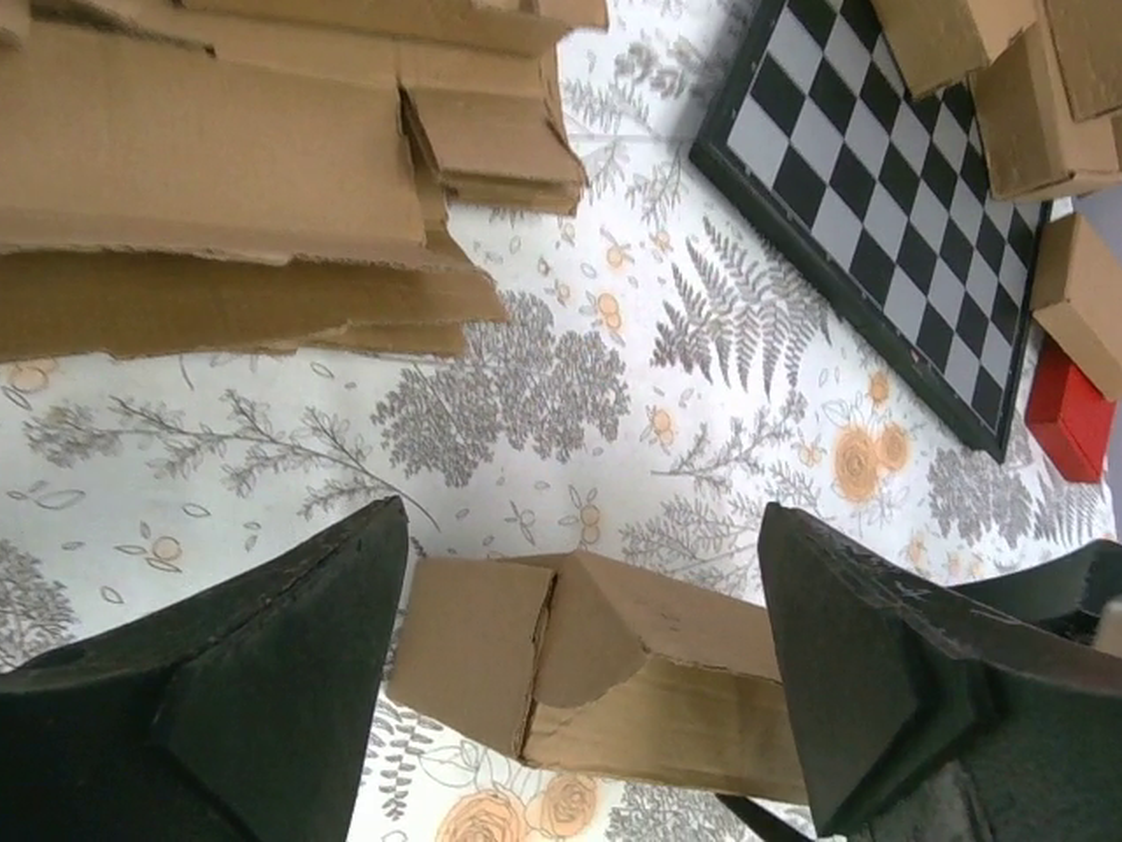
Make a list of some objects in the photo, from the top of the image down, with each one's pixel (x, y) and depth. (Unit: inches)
- black and white checkerboard: [879, 197]; 17.7 in
- red box: [1068, 416]; 22.5 in

